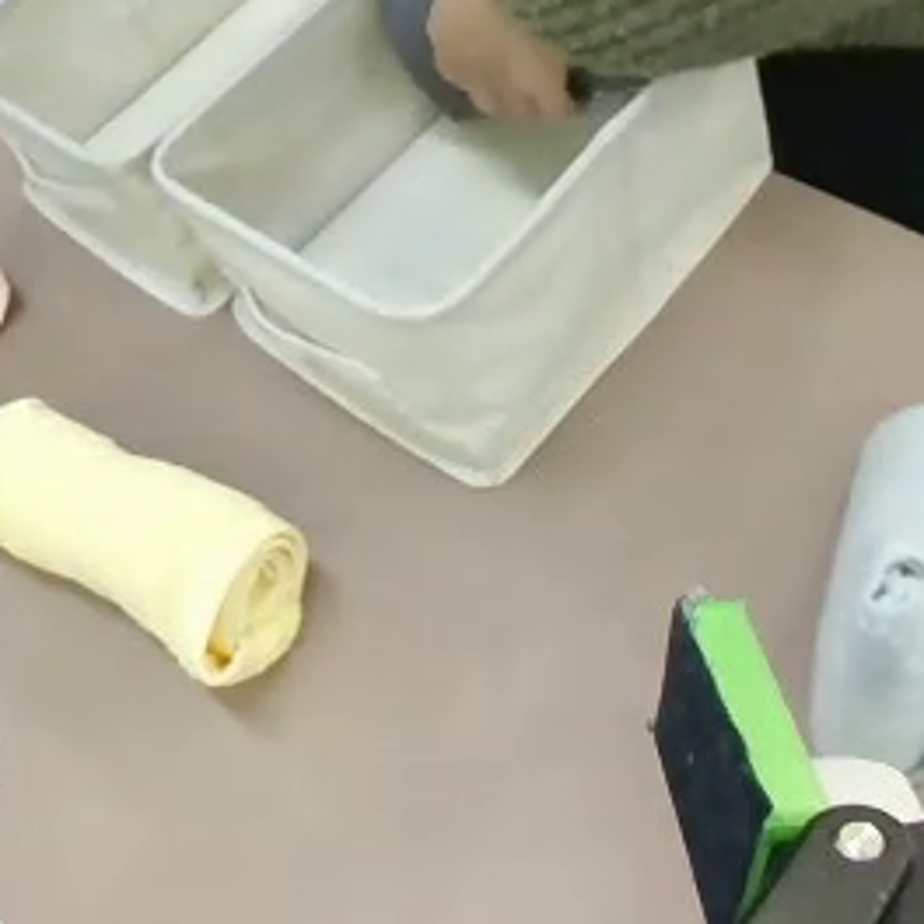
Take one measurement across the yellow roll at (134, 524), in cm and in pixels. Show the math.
Physical size ≈ 7.5 cm
Edge pixels: (92, 590), (172, 467)
Size in pixels = sqrt((172 - 92)^2 + (590 - 467)^2) = 147 px
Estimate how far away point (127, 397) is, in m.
0.766
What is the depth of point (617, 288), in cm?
64.2
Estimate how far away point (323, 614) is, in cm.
63.8
